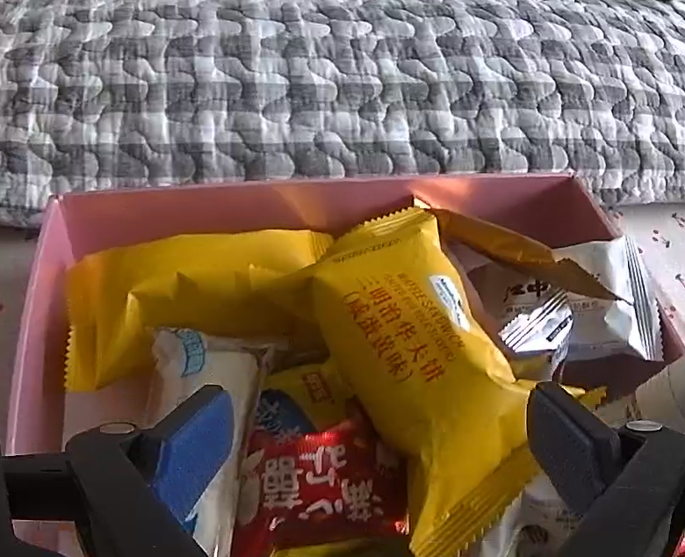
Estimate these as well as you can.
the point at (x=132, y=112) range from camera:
12.4 inches
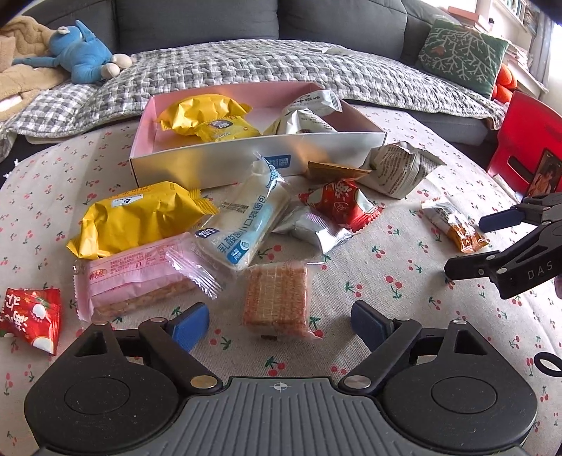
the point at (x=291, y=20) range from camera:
27.4 inches
